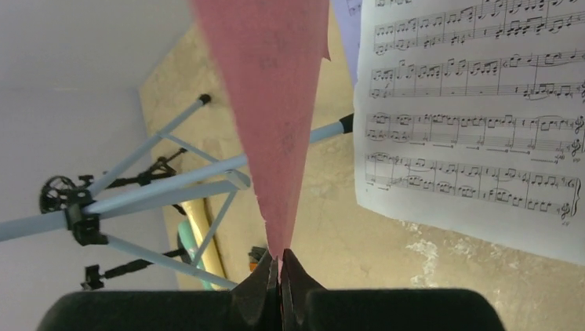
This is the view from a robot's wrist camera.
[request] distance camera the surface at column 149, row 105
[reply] I'd estimate 881 mm.
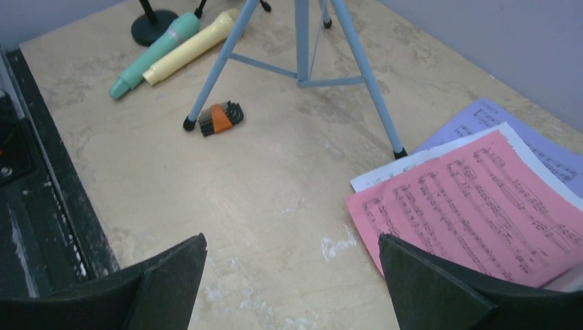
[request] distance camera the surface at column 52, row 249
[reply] I'd estimate 422 mm.
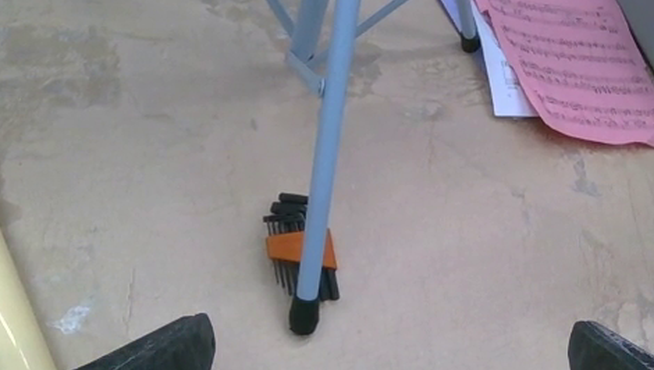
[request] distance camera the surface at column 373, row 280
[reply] I'd estimate 430 mm.
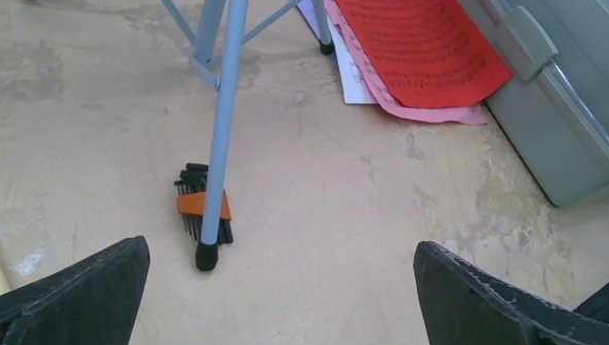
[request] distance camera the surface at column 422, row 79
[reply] I'd estimate 649 mm.
